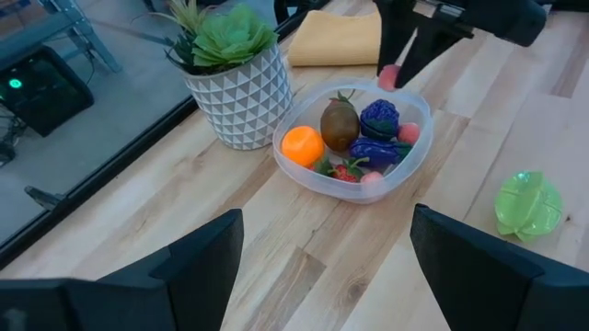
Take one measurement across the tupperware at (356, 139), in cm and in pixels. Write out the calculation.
Actual size ≈ 17.6 cm
Edge pixels: (284, 116), (421, 161)
Size in the image = √((421 - 284)² + (161 - 116)²) = 144 px
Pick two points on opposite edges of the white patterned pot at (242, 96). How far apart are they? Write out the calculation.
Actual size ≈ 11.9 cm
Edge pixels: (207, 116), (290, 88)
Size in the image = √((290 - 207)² + (116 - 88)²) = 88 px
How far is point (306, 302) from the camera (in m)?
0.28
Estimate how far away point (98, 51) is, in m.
2.67
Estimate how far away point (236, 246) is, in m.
0.10
